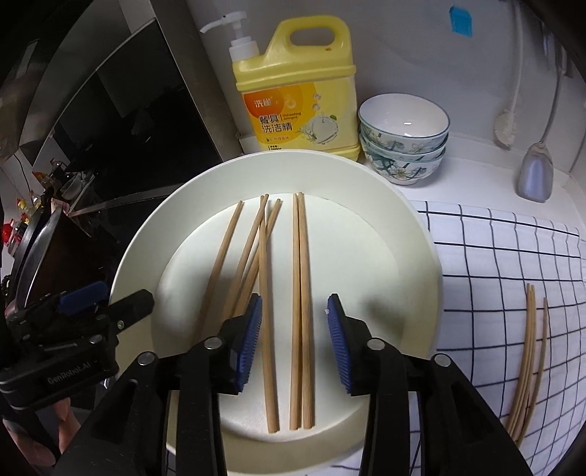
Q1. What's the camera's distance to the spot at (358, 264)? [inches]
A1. It's about 7.9 inches away.

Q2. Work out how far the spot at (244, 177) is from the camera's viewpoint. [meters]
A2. That's 0.250 meters.

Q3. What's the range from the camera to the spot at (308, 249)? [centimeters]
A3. Its depth is about 22.0 centimeters.

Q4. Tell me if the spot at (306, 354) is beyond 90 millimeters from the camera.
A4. Yes.

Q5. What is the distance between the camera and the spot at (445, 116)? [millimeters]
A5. Estimated at 190 millimeters.

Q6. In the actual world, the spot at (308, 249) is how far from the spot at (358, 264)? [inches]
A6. roughly 2.0 inches

